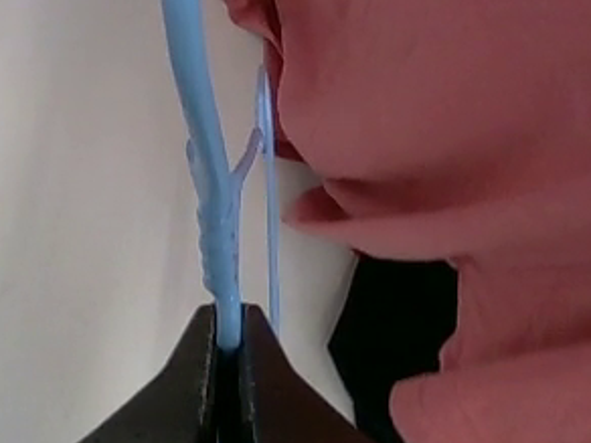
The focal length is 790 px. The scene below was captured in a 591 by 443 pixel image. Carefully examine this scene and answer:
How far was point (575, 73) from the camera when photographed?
0.861 ft

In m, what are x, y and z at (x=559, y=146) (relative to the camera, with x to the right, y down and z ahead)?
(0.090, -0.026, 0.277)

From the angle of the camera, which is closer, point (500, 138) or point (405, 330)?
point (500, 138)

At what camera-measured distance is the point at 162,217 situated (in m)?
0.58

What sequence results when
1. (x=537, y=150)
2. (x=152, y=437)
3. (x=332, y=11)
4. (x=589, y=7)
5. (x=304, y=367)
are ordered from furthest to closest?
(x=304, y=367) → (x=332, y=11) → (x=537, y=150) → (x=589, y=7) → (x=152, y=437)

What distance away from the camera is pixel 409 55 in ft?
1.17

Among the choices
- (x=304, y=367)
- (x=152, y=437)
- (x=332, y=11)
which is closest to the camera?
(x=152, y=437)

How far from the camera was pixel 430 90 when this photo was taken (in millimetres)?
345

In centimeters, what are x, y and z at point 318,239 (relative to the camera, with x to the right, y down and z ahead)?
(1.6, 1.4, 59.6)

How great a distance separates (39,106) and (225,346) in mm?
512

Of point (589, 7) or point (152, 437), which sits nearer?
point (152, 437)

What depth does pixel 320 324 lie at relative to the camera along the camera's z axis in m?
0.57

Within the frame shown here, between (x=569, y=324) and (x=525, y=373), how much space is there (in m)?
0.03

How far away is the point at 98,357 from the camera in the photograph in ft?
1.74

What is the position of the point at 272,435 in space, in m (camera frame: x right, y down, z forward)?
(-0.003, 0.023, 0.086)

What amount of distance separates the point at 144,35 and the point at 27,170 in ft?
0.49

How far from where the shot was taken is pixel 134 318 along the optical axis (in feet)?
1.79

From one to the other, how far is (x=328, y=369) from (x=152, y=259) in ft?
0.48

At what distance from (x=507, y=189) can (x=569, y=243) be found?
3.9cm

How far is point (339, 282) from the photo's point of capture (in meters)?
0.59

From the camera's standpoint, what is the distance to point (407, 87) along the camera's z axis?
1.183 ft

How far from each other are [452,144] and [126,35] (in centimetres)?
36.0
